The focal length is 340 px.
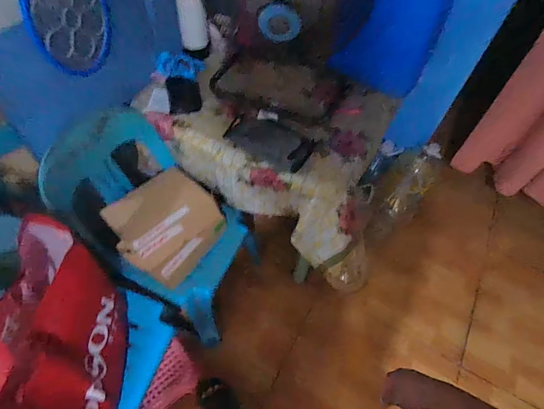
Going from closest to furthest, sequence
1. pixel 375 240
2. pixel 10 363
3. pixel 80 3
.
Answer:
pixel 10 363 → pixel 80 3 → pixel 375 240

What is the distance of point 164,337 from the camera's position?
38.98 inches

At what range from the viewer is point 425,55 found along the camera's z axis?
111.4cm

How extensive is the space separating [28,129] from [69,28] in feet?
0.909

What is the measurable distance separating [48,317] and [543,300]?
1918mm

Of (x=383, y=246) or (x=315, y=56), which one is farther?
(x=383, y=246)

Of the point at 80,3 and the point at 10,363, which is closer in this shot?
the point at 10,363

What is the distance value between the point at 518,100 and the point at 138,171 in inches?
66.03

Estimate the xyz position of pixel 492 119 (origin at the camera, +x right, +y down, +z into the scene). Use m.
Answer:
(1.097, -0.423, 1.670)

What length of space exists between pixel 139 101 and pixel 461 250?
1.551 metres

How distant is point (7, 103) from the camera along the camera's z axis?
805mm

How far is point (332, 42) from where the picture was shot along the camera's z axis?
1.225 m

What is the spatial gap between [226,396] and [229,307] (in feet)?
1.141

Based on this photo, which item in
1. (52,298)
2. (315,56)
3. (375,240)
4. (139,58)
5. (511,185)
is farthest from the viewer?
(511,185)

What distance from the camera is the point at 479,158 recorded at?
182.6cm

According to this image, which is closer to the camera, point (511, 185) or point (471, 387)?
point (471, 387)

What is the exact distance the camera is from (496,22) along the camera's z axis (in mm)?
1136

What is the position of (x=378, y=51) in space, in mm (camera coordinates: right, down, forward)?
(375, -540, 1185)

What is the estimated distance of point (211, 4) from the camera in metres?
1.180

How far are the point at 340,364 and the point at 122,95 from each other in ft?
4.289

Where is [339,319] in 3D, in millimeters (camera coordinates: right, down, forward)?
(291, 497, 1447)

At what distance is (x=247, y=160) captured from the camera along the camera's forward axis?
0.973 meters

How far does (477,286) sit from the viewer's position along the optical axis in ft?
5.039
